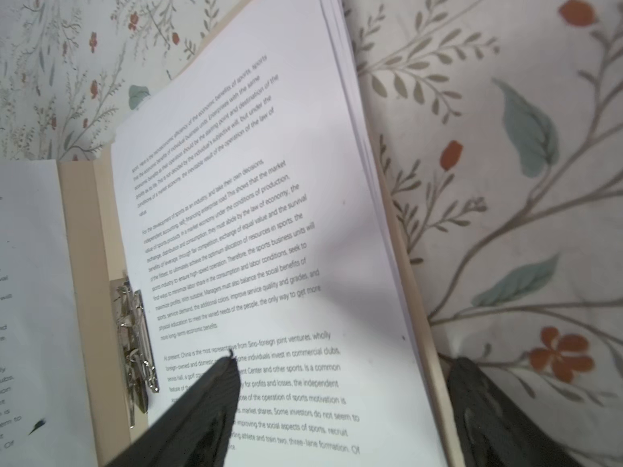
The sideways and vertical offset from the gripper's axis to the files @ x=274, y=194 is 0.033 m left and 0.038 m up.
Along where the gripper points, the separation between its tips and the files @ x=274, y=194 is 0.063 m.
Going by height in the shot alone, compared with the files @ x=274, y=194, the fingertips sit lower.
